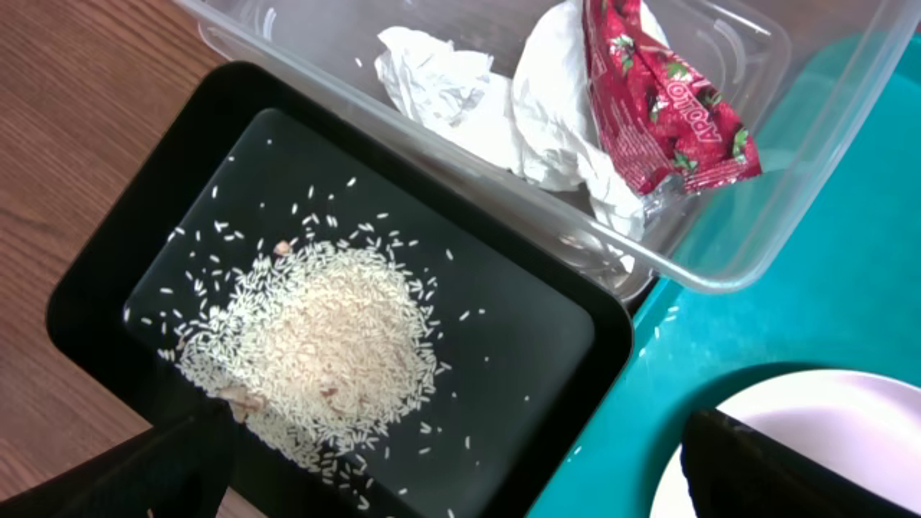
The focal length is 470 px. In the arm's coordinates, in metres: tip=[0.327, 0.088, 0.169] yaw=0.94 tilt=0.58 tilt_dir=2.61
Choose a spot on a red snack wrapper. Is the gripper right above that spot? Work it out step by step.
Red snack wrapper: pixel (672, 131)
Going straight down, the gripper lands at: (480, 357)
Error right in the picture ≈ 0.088 m
Error up in the picture ≈ 0.106 m
Picture right, in the arm's axes = (cos(yaw), sin(yaw)) = (cos(0.94), sin(0.94)) = (0.590, 0.808)
Picture up, in the arm's axes = (-sin(yaw), cos(yaw)) = (-0.808, 0.590)
Move = error right · picture right + error up · picture up = 0.088 · (0.590, 0.808) + 0.106 · (-0.808, 0.590) = (-0.034, 0.134) m
Target = tip + move = (0.327, 0.088) + (-0.034, 0.134) = (0.293, 0.222) m
Distance to move = √((-0.034)² + 0.134²) = 0.138 m
Lined up (within 0.02 m)? 0.138 ≥ 0.02, so no
